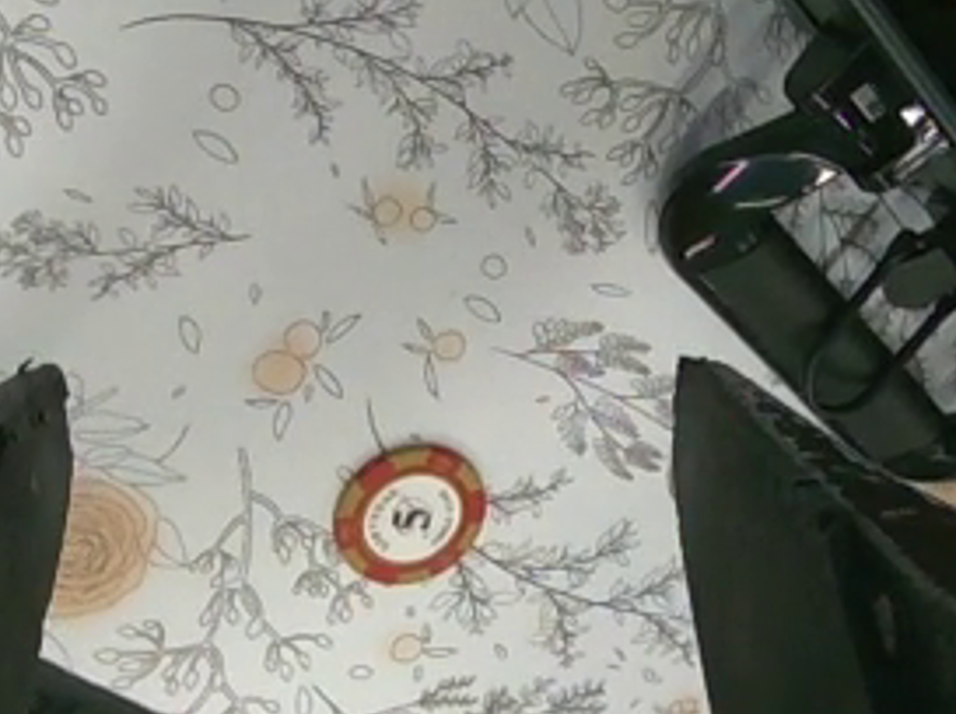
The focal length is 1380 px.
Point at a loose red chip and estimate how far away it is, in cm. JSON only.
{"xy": [407, 512], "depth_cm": 34.9}
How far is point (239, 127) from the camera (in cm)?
30.2
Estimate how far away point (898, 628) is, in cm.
8.5
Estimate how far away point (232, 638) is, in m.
0.351
